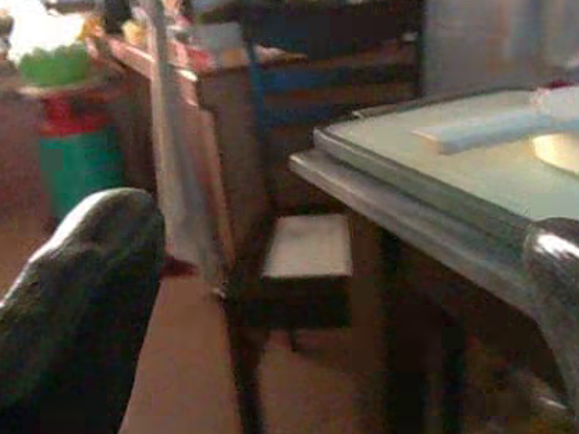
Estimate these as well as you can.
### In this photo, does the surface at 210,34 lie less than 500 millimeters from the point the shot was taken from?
no

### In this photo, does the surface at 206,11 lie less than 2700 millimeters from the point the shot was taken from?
yes

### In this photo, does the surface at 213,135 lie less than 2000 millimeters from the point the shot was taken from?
yes

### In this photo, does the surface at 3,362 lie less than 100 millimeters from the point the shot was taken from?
yes

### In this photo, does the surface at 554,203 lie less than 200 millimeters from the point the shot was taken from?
no

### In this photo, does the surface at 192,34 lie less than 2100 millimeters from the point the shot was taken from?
yes

